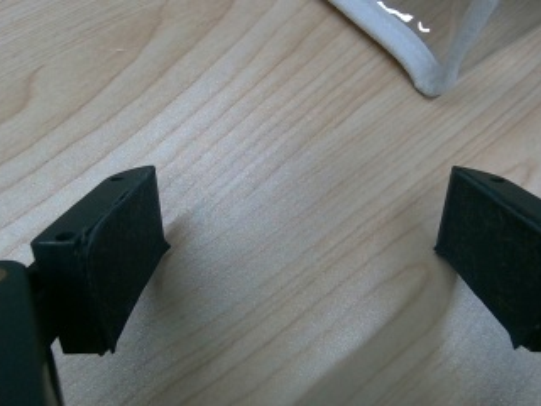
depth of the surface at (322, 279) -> Roughly 0.108 meters from the viewpoint.
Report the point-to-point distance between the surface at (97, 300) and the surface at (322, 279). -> About 0.062 meters, straight-line.
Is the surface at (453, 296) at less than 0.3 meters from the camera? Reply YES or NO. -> YES
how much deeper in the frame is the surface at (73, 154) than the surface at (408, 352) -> Approximately 0.024 meters.
